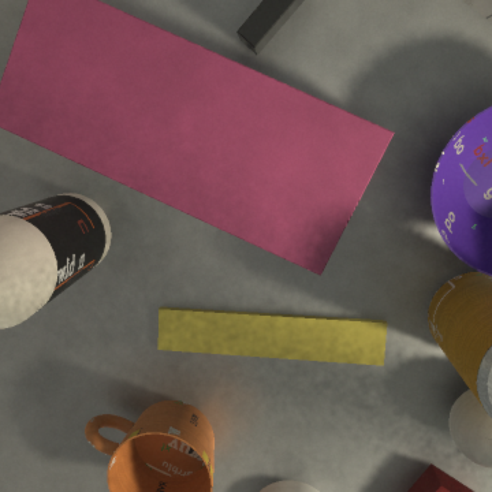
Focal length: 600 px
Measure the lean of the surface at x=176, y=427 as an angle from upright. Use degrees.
5

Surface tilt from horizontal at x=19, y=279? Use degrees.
64

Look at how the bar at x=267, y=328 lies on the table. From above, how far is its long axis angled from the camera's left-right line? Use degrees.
2

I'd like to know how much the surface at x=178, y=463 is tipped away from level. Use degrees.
0

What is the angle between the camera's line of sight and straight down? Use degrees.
12

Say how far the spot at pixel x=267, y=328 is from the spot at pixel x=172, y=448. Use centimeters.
13.0

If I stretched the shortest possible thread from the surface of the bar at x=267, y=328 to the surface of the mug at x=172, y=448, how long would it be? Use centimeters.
4.4

